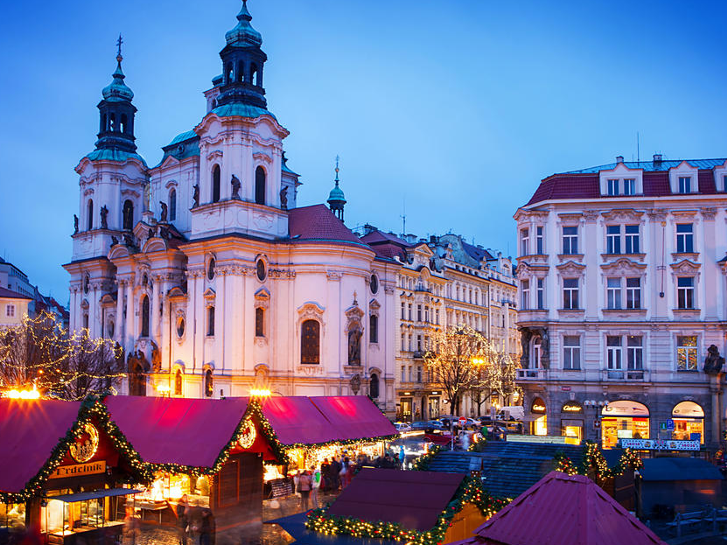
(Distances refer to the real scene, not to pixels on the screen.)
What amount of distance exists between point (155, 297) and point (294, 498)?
30.0 meters

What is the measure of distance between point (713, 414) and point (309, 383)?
79.3 feet

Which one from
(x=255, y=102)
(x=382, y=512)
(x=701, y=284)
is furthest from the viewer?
(x=255, y=102)

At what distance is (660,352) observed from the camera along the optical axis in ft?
123

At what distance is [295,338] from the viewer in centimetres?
5126

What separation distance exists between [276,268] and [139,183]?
1886cm

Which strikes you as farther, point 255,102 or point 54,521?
point 255,102

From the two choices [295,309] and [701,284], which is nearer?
[701,284]

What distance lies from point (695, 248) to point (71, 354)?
39.2m

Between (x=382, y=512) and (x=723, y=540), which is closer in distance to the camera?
(x=382, y=512)

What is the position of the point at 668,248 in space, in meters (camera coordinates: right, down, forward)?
(14.59, -1.17, 37.88)

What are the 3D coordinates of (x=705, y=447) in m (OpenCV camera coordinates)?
(15.00, 7.67, 34.78)

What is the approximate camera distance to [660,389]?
122ft

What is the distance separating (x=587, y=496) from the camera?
865 centimetres

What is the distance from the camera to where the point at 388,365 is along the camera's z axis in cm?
5567

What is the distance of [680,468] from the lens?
24.7 metres

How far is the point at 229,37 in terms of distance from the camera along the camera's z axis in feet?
179

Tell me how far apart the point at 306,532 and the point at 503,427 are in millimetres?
35602

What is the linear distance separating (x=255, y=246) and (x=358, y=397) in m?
18.3

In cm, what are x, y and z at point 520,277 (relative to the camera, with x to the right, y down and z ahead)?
(793, 26, 3995)

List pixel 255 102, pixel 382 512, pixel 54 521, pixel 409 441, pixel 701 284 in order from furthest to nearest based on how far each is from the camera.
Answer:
1. pixel 255 102
2. pixel 409 441
3. pixel 701 284
4. pixel 54 521
5. pixel 382 512

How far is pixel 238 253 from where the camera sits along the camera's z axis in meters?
49.8

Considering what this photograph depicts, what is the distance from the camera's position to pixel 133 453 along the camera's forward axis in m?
19.4
